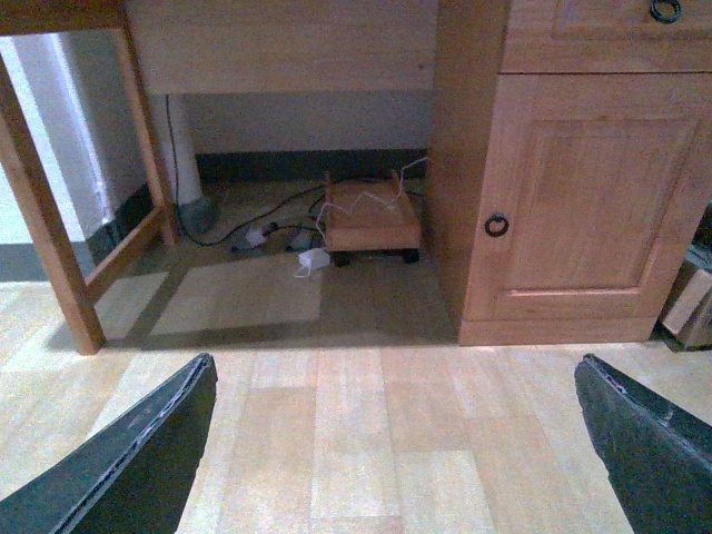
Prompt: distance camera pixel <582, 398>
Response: Approx. 3.9 inches

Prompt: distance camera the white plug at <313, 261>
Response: Approx. 47.4 inches

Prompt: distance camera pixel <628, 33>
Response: Approx. 25.6 inches

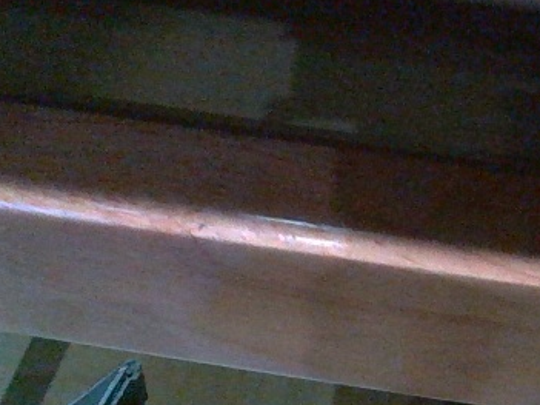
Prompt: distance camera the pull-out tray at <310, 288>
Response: Approx. 3.9 inches

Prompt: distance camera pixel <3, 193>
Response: Approx. 4.1 inches

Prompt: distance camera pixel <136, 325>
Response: Approx. 4.8 inches

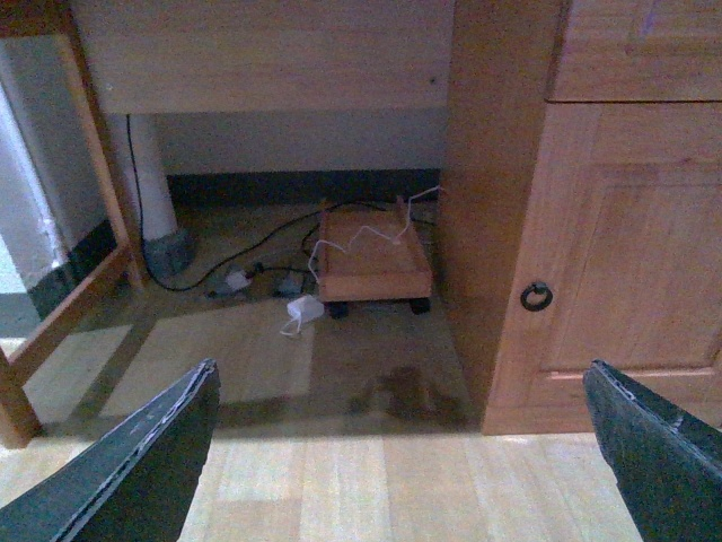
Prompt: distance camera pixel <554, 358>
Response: Approx. 25.6 inches

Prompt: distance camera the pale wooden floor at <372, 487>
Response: Approx. 26.5 inches

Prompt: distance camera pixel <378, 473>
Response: Approx. 27.2 inches

